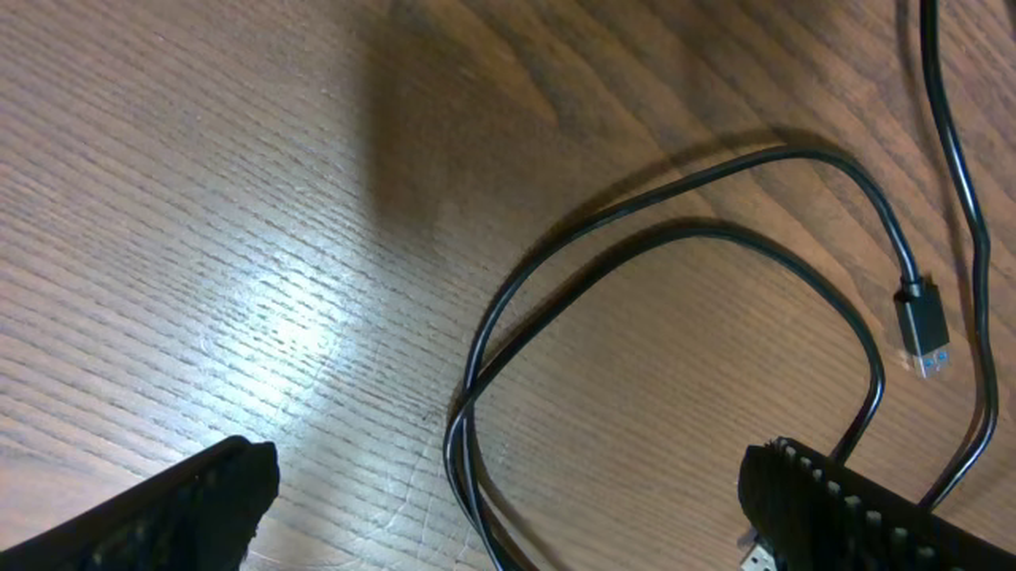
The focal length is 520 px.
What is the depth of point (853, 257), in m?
0.195
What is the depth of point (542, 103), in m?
0.163
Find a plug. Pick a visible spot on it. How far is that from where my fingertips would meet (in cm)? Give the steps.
Where the fingertips would meet: pixel (506, 468), depth ≈ 9.5 cm
Plug: pixel (918, 300), depth ≈ 20.1 cm
Ahead = object depth − fingertip depth = 20.1 − 9.5 = 10.6 cm
Right of the fingertips ≈ 16.1 cm
Down from the fingertips ≈ -2.8 cm
Distance = √(ahead² + right² + down²) = √(10.6² + 16.1² + (-2.8)²) = 19.5 cm
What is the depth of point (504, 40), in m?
0.156
